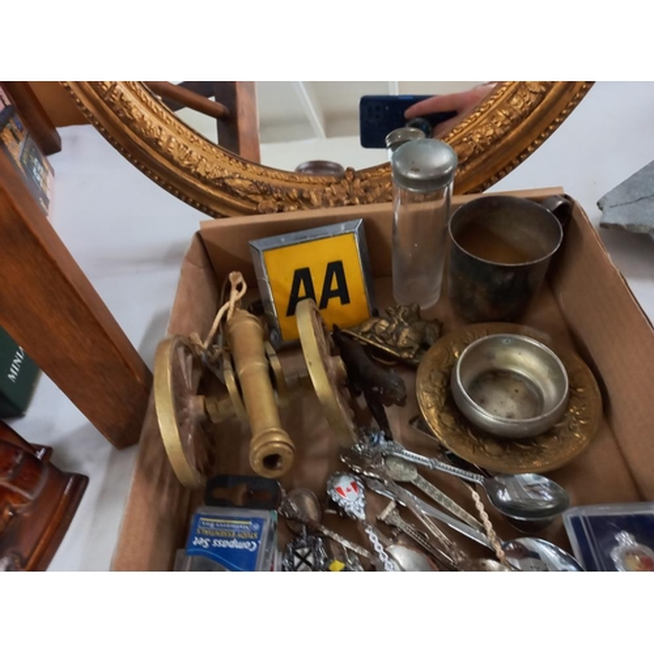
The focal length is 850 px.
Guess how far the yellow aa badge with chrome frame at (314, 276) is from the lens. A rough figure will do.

661 mm.

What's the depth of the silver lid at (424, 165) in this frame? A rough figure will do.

600 mm.

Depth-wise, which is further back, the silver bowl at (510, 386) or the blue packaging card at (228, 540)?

The silver bowl.

